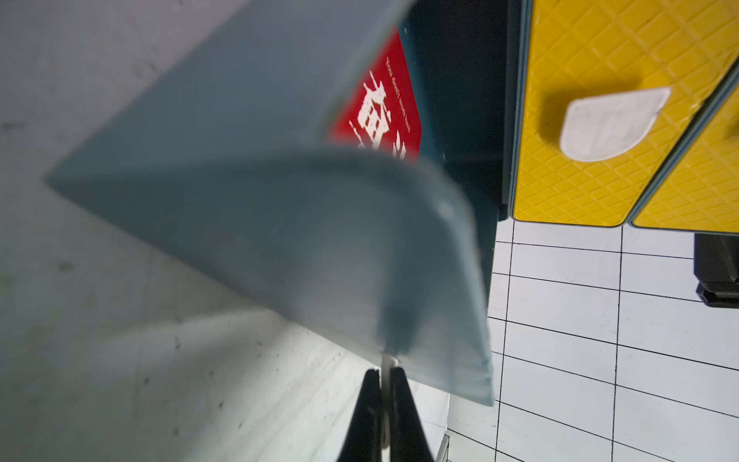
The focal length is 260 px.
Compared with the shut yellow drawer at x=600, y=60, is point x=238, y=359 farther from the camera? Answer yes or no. No.
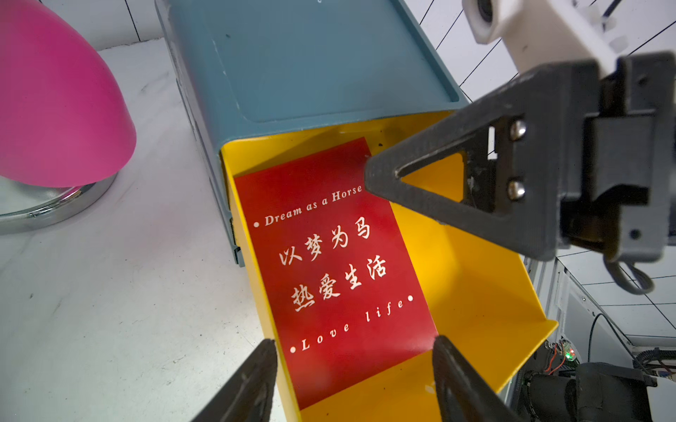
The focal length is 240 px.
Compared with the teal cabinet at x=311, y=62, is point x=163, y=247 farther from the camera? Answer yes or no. Yes.
